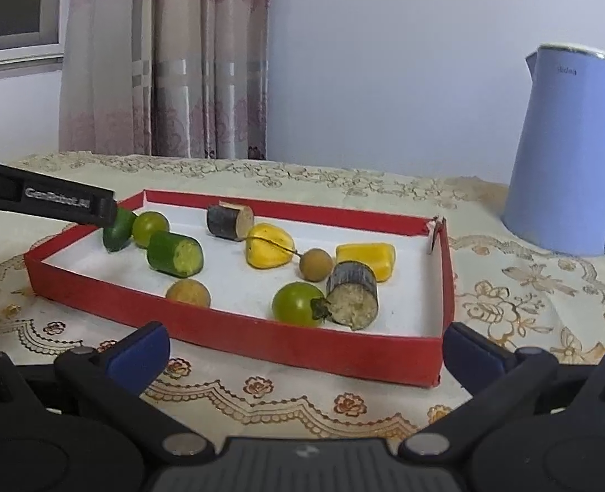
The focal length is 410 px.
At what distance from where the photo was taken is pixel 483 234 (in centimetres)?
43.1

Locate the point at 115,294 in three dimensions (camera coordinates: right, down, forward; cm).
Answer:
(-12.2, 3.3, 24.9)

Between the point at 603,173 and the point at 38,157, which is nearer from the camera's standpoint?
the point at 603,173

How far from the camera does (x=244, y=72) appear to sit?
114.8 centimetres

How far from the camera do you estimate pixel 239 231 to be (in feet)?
1.265

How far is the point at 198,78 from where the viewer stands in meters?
0.997

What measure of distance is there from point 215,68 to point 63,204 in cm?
106.0

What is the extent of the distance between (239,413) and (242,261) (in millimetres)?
170

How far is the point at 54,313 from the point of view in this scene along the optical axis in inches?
10.66

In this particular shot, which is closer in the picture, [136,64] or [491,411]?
[491,411]

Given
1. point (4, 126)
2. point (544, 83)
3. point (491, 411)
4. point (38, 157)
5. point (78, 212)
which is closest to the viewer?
point (491, 411)

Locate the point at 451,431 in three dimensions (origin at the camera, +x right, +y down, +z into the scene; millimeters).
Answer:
(25, 31, 61)

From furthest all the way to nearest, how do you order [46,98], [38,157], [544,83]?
1. [46,98]
2. [38,157]
3. [544,83]

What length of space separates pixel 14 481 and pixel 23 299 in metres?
0.303

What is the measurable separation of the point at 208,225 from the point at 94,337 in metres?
0.169

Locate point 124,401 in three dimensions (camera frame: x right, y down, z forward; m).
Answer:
(-0.033, 0.029, 0.068)

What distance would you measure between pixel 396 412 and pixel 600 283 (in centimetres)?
27.6

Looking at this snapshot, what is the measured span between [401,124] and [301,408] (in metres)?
1.055

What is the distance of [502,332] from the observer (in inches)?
10.64

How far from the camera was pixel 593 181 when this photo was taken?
363 millimetres

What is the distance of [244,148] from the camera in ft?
4.020

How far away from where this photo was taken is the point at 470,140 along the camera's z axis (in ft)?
3.366

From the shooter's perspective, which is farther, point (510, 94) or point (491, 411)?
point (510, 94)
